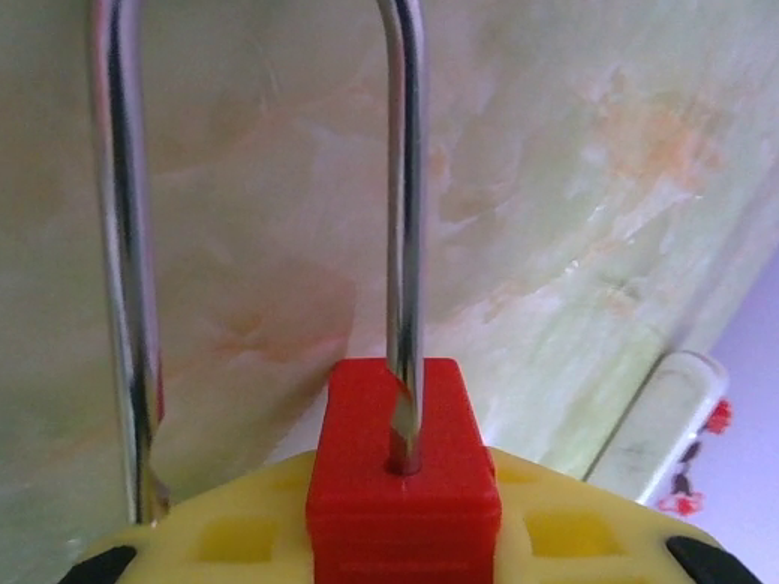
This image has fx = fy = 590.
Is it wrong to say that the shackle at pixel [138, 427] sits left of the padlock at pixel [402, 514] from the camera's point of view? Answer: No.
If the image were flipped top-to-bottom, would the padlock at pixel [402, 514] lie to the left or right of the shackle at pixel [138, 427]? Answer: Right.
